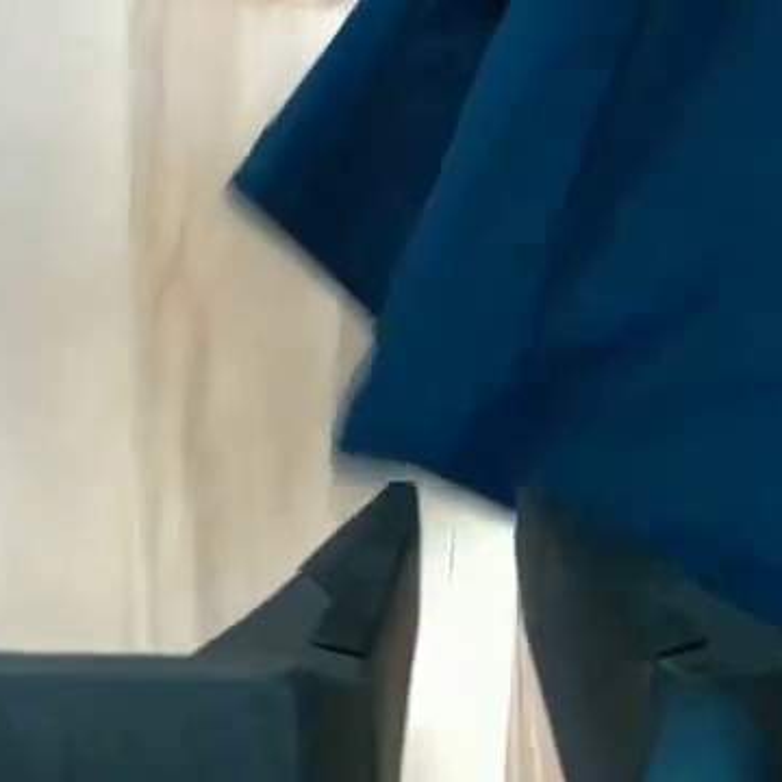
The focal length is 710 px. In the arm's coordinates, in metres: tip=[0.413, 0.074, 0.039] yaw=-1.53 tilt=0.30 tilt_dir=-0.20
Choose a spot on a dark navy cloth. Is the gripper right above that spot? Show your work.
Dark navy cloth: at (702, 224)
Spot straight below the gripper: (446, 475)
Gap right in the image: about 0.052 m
Gap up in the image: about 0.052 m
Image right, in the arm's axes = (cos(yaw), sin(yaw)) = (cos(-1.53), sin(-1.53)) = (0.041, -0.999)
Image up, in the arm's axes = (-sin(yaw), cos(yaw)) = (0.999, 0.041)
Move = gap right * image right + gap up * image up = 0.052 * (0.041, -0.999) + 0.052 * (0.999, 0.041) = (0.054, -0.050) m
Target = tip + move = (0.413, 0.074) + (0.054, -0.050) = (0.467, 0.024) m
Length of the move = sqrt(0.054^2 + (-0.050)^2) = 0.074 m
Lined up (within 0.02 m)? 0.074 >= 0.02, so no
